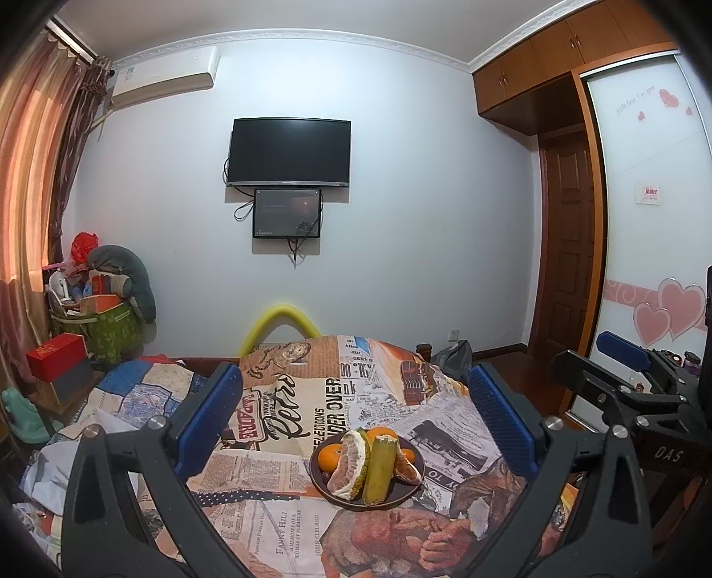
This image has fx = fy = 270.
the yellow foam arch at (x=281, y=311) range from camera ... 1.62 meters.
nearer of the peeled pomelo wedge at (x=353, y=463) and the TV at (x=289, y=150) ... The peeled pomelo wedge.
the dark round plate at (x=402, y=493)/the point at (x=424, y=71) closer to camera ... The dark round plate at (x=402, y=493).
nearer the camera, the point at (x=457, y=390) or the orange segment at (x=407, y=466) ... The orange segment at (x=407, y=466).
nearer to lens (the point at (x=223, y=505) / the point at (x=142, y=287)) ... The point at (x=223, y=505).
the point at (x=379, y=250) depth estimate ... 1.76 meters.
